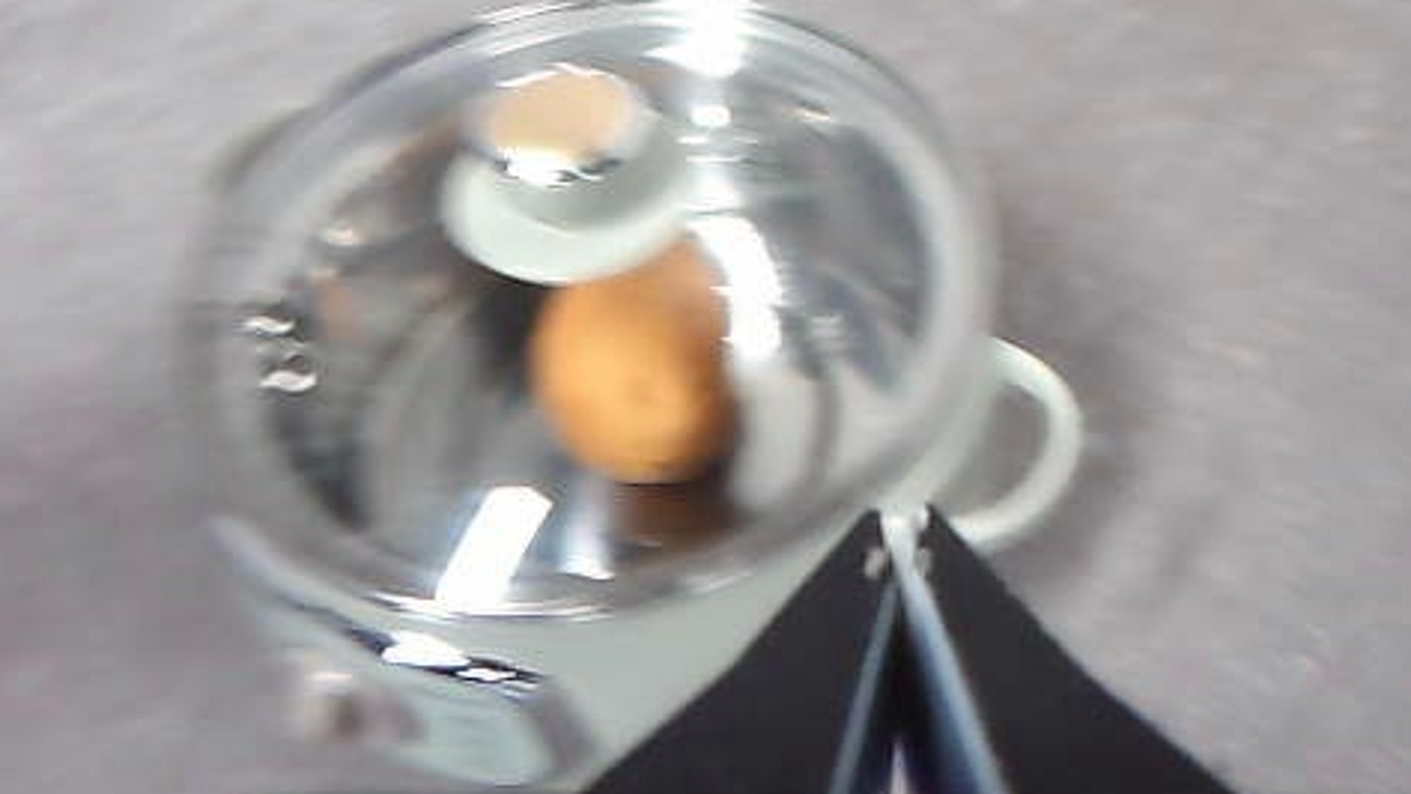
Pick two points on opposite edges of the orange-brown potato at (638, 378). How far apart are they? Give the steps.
Real span ≈ 6.0 cm
Endpoints: (544, 415), (719, 347)
Apparent span = √((719 − 544)² + (415 − 347)²) = 188 px
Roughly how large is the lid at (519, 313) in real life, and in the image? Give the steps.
Real span ≈ 23.9 cm
Endpoints: (189, 347), (991, 265)
Apparent span = √((991 − 189)² + (347 − 265)²) = 806 px
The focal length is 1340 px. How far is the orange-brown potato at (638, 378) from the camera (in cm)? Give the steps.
Distance from the camera = focal length × real span ÷ apparent span = 1340 × 6.0 ÷ 188 = 42.8 cm
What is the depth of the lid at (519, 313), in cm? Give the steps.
Distance from the camera = focal length × real span ÷ apparent span = 1340 × 23.9 ÷ 806 = 39.7 cm
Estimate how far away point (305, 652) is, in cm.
36.6
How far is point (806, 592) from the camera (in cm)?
10.8
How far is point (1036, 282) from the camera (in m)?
0.570
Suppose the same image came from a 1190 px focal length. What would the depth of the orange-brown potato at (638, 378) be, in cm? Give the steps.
Distance from the camera = focal length × real span ÷ apparent span = 1190 × 6.0 ÷ 188 = 38.0 cm
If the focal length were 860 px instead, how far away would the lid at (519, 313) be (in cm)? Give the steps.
Distance from the camera = focal length × real span ÷ apparent span = 860 × 23.9 ÷ 806 = 25.5 cm
